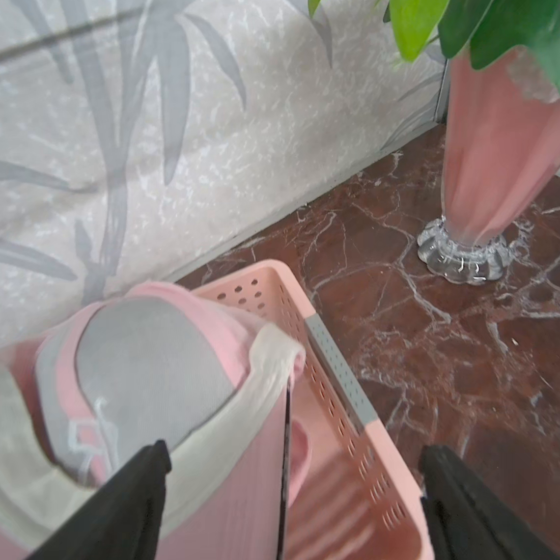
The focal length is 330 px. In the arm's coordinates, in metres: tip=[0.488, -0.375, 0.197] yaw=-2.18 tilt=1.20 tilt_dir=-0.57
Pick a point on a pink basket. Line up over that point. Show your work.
Pink basket: at (355, 514)
Where the gripper would land: (319, 534)
Error right in the picture: about 0.026 m
Error up in the picture: about 0.011 m
Picture right, in the arm's axes = (cos(yaw), sin(yaw)) = (cos(-2.18), sin(-2.18)) = (-0.572, -0.820)
Picture up, in the arm's axes = (-sin(yaw), cos(yaw)) = (0.820, -0.572)
Move = error right * picture right + error up * picture up = 0.026 * (-0.572, -0.820) + 0.011 * (0.820, -0.572) = (-0.006, -0.028) m
Target = tip + move = (0.488, -0.375) + (-0.006, -0.028) = (0.482, -0.403) m
Length of the move = sqrt((-0.006)^2 + (-0.028)^2) = 0.029 m
Lined up before the move (within 0.02 m)? 0.029 >= 0.02, so no
